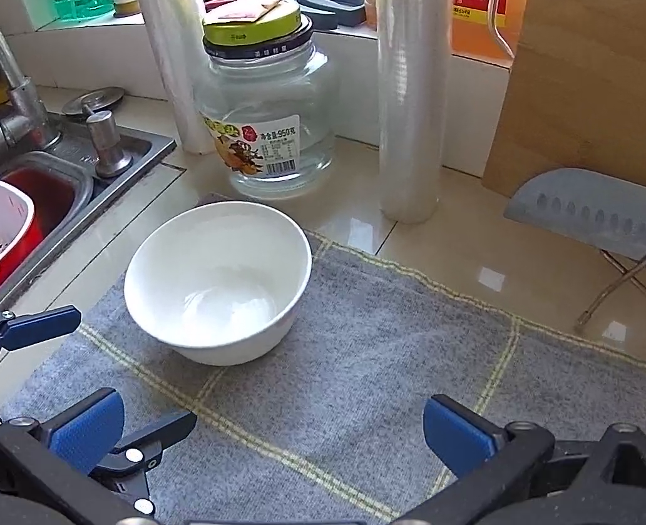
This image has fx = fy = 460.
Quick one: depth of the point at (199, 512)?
0.215 m, roughly.
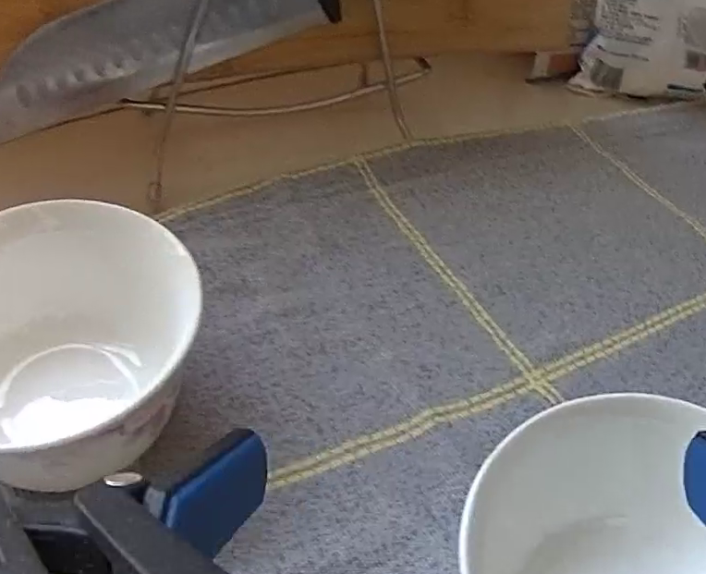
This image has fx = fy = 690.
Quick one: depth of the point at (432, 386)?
0.259 m, roughly.
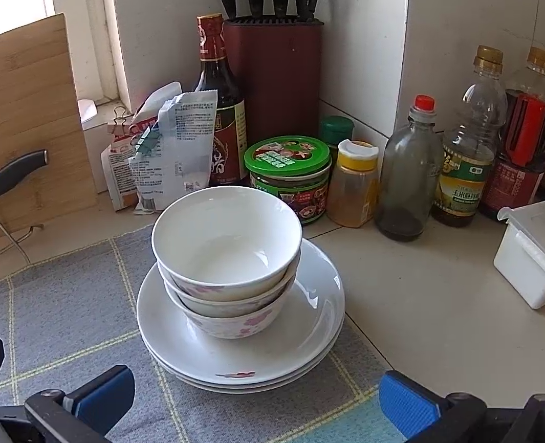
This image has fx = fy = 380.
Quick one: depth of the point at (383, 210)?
0.438 m, roughly.
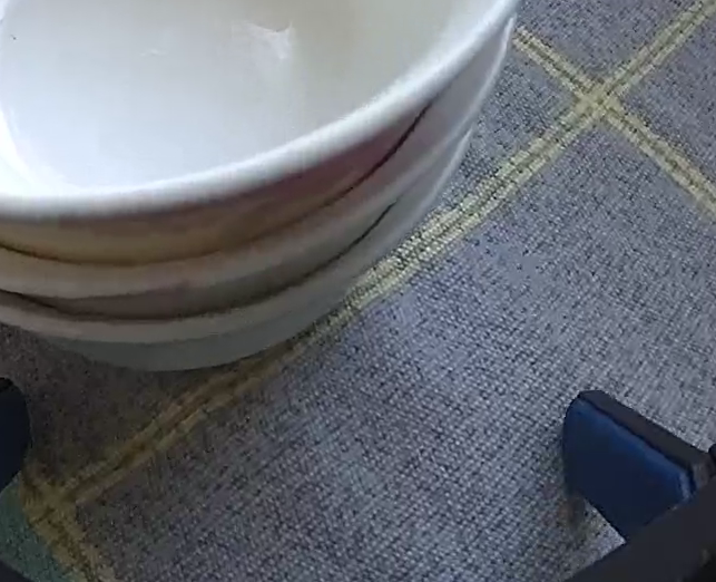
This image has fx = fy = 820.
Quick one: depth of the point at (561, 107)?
0.193 m, roughly.
